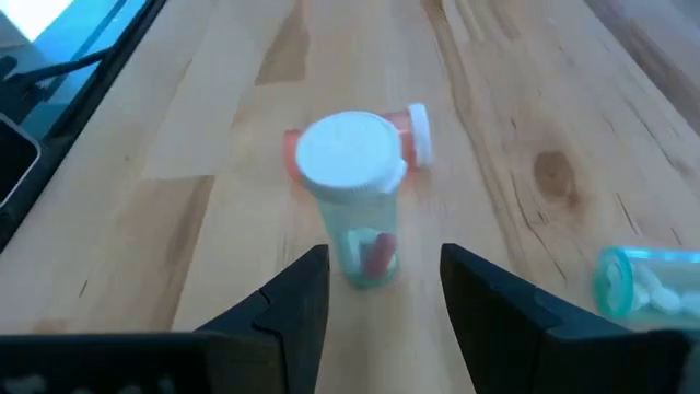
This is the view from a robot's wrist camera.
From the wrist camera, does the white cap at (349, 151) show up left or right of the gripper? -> Left
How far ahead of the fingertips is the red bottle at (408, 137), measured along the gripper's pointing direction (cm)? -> ~5.0 cm
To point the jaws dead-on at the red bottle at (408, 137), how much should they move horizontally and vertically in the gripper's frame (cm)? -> Right by 1.1 cm, up by 2.8 cm
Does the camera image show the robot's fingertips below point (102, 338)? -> No
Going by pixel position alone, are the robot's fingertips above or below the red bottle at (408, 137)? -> Below
